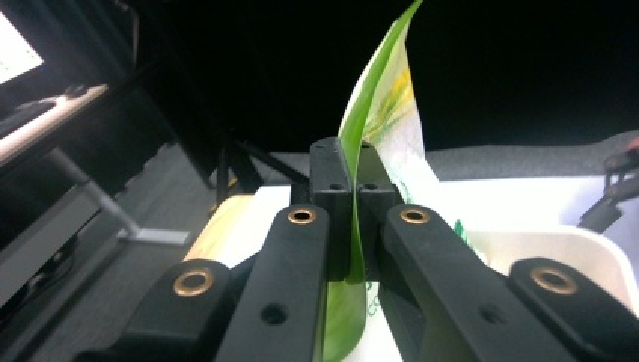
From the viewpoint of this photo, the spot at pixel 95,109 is 1.049 m away.
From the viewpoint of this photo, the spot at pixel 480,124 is 0.736 m away.
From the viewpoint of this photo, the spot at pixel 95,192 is 1.542 m away.
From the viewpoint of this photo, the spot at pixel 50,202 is 1.730 m away.
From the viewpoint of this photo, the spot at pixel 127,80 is 1.111 m away.
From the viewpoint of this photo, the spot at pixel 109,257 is 1.712 m away.
